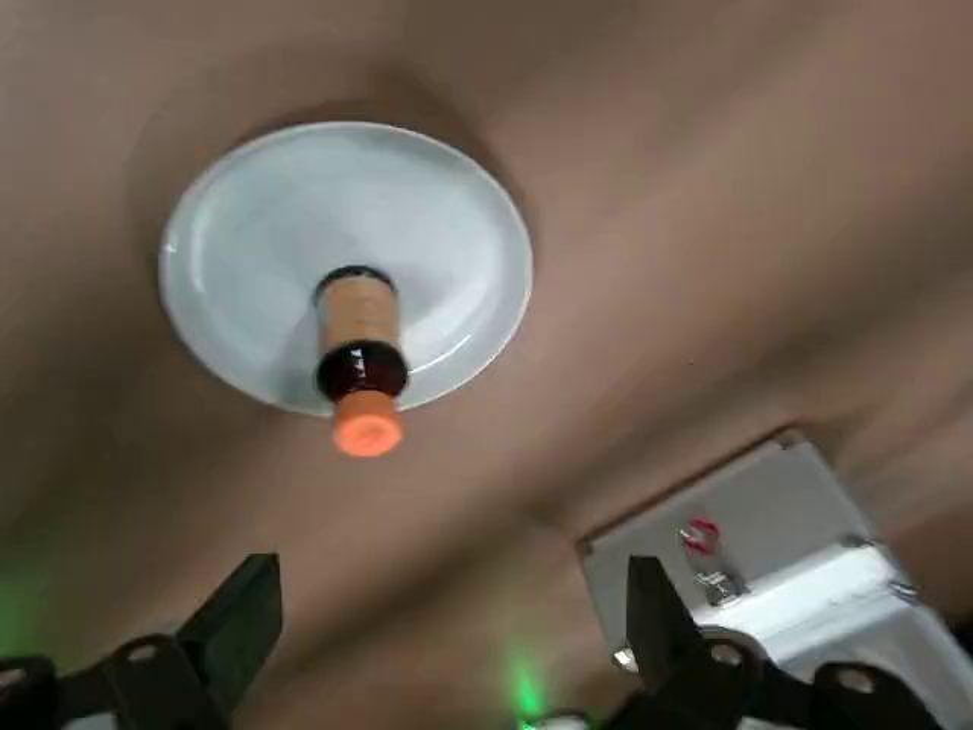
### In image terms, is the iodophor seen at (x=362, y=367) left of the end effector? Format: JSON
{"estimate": true}

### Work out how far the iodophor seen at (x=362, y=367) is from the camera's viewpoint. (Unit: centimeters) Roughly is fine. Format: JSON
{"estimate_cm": 27}

